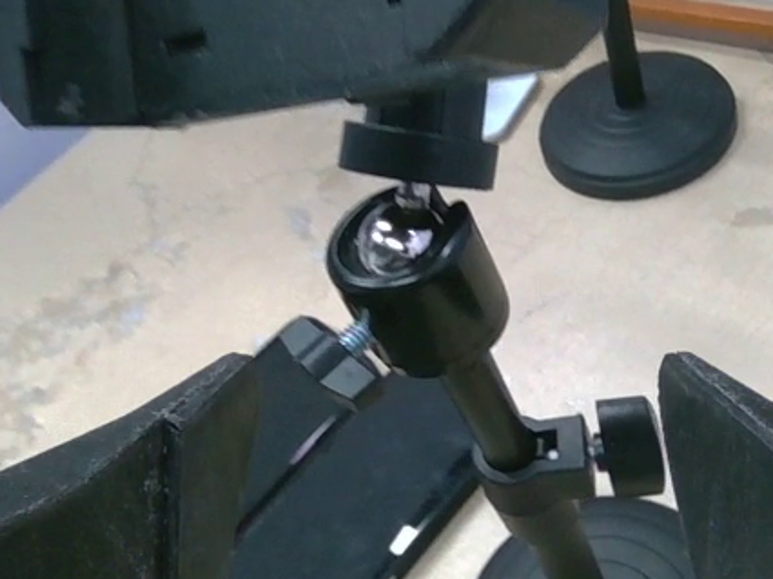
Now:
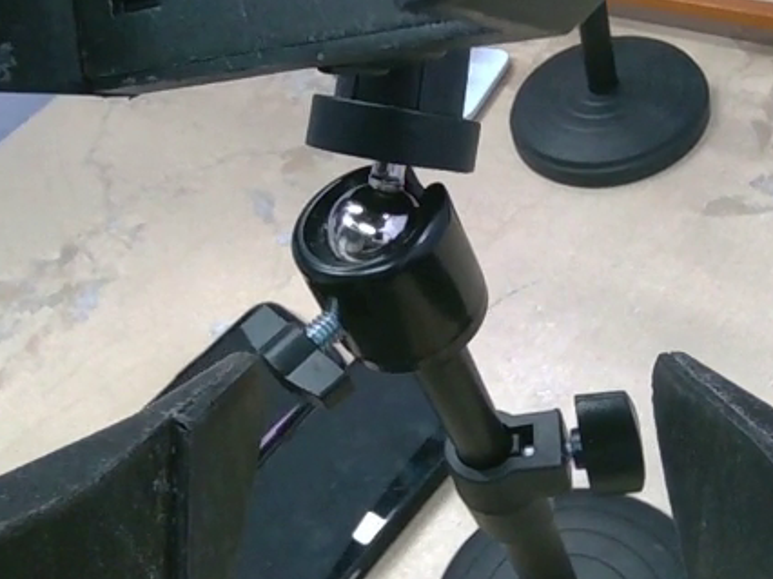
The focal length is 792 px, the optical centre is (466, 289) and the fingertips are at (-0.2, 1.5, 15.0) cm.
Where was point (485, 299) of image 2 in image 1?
[506, 308]
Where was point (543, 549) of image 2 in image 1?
[570, 552]
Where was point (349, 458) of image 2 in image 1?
[384, 466]
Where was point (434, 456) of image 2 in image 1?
[467, 465]
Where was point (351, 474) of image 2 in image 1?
[386, 483]
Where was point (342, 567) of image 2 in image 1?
[378, 573]
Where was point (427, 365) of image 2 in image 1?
[452, 371]
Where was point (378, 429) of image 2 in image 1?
[412, 438]
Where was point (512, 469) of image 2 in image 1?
[537, 471]
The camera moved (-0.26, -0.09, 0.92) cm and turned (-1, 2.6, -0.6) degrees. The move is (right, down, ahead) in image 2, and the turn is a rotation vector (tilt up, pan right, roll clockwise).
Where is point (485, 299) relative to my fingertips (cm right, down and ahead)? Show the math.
In image 1: (506, 308)
Lens distortion: small
Without the rotation = (506, 308) rotated by (1, -2.6, 0.6) degrees = (470, 294)
Shift in x = 470 - 485 = -15 px
Pixels from centre = 470 - 466 = 4 px
Depth = (focal length * move right - pixels from centre * move ahead) / shift = (792 * (-0.26) - 4 * 0.92) / (-15) = (-205.92 - 3.68) / (-15) = -209.6 / (-15) = 14.0 cm
Right of the camera = (x - centre x) * depth / focal length = (485 - 466) * 14.0 / 792 = 0.3 cm
Down from the camera = (y - centre y) * depth / focal length = (299 - 289) * 14.0 / 792 = 0.2 cm
Offset = (right, down, depth) - fingertips = (0.3, 0.2, 14.0) - (-0.2, 1.5, 15.0) = (0.5, -1.3, -1.0) cm
Would the fingertips close on that exact spot? maybe
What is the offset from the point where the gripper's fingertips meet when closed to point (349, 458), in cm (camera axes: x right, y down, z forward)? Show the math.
In image 1: (384, 466)
Lens distortion: small
Without the rotation = (384, 466) rotated by (1, -2.6, 0.6) degrees = (346, 451)
Shift in y = 451 - 458 = -7 px, too small to triangulate
Depth: about 35.2 cm
Right of the camera = (x - centre x) * depth / focal length = (349 - 466) * 35.2 / 792 = -5.2 cm
Down from the camera = (y - centre y) * depth / focal length = (458 - 289) * 35.2 / 792 = 7.5 cm
Offset = (right, down, depth) - fingertips = (-5.2, 7.5, 35.2) - (-0.2, 1.5, 15.0) = (-5.0, 6.0, 20.2) cm
Would the fingertips close on that exact spot? no
